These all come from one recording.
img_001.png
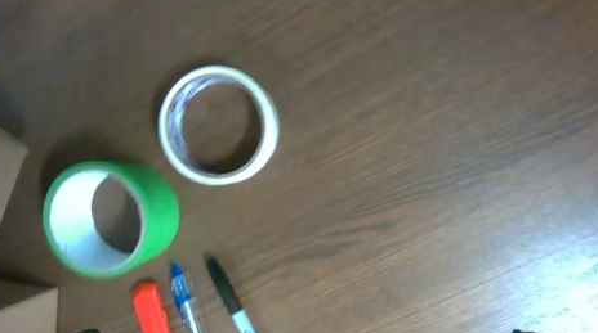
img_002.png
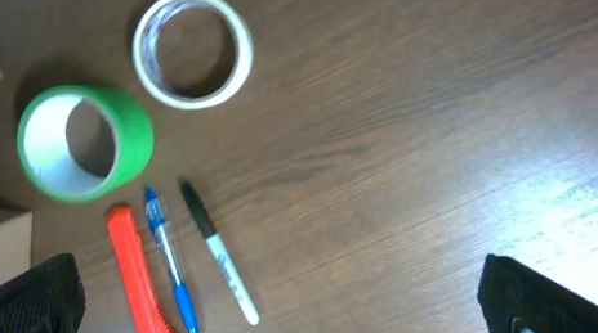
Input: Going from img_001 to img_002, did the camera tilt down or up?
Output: down
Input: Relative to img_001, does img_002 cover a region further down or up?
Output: down
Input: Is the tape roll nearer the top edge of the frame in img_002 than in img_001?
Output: yes
